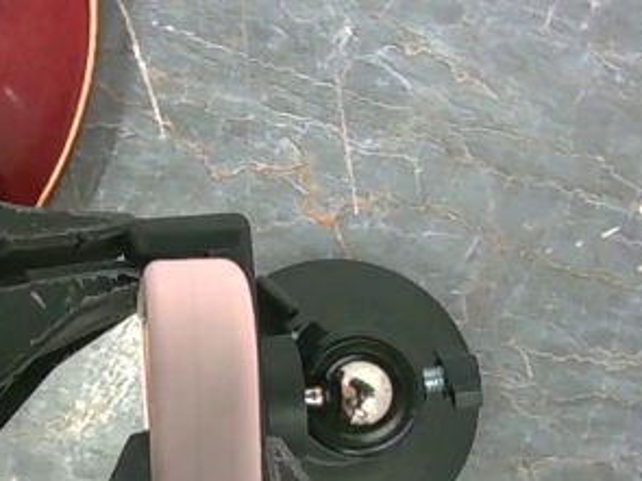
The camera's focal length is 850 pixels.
The distance from the camera to the spot at pixel (503,107) comes out to three hundred seventy-two millimetres.
The z-distance from the camera to the spot at pixel (244,196) is three hundred sixty-four millimetres.
The extra depth of the spot at pixel (362,14) over the spot at pixel (464,434) is fifty-five millimetres.
Seen from the camera, the spot at pixel (42,434) lies at a depth of three hundred forty-one millimetres.
The distance from the camera to the spot at pixel (362,257) comes out to three hundred fifty-seven millimetres.
The spot at pixel (244,196) lies at a distance from the spot at pixel (362,14) of about ninety-four millimetres.
Along the camera's viewing axis, the spot at pixel (588,168) is three hundred sixty-six millimetres out.
